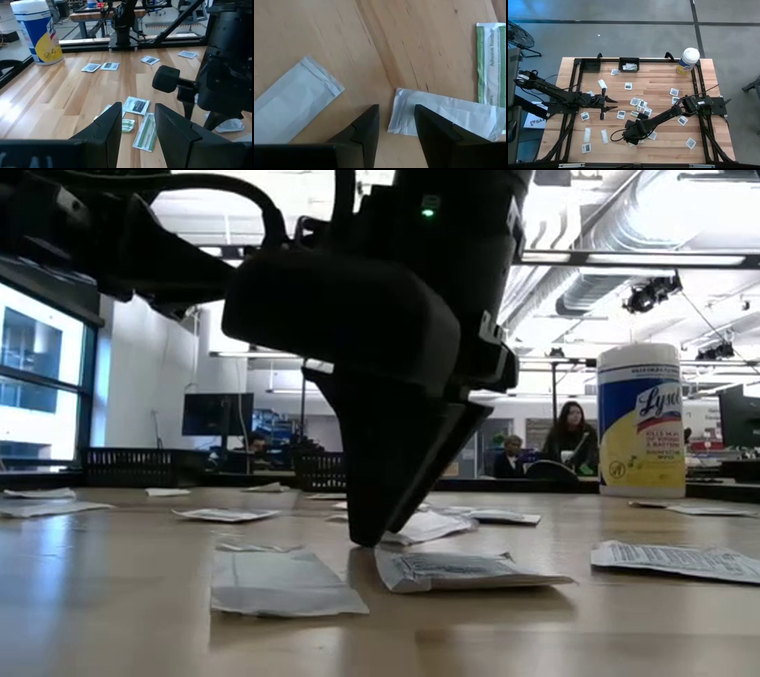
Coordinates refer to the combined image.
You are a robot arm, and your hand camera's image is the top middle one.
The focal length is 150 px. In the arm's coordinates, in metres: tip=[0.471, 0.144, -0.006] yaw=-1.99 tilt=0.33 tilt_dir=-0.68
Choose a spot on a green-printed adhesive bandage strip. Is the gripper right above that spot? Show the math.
Green-printed adhesive bandage strip: at (498, 63)
Spot straight below the gripper: (399, 109)
Gap right in the picture ≈ 0.072 m
Gap up in the picture ≈ 0.034 m
Picture right, in the arm's axes = (cos(yaw), sin(yaw)) = (cos(-1.99), sin(-1.99)) = (-0.407, -0.913)
Picture up, in the arm's axes = (-sin(yaw), cos(yaw)) = (0.913, -0.407)
Move = gap right × picture right + gap up × picture up = 0.072 × (-0.407, -0.913) + 0.034 × (0.913, -0.407) = (0.002, -0.080) m
Goal = tip + move = (0.471, 0.144) + (0.002, -0.080) = (0.473, 0.064) m
Length of the move = √(0.002² + (-0.080)²) = 0.080 m
Lined up (within 0.02 m)? 0.080 ≥ 0.02, so no
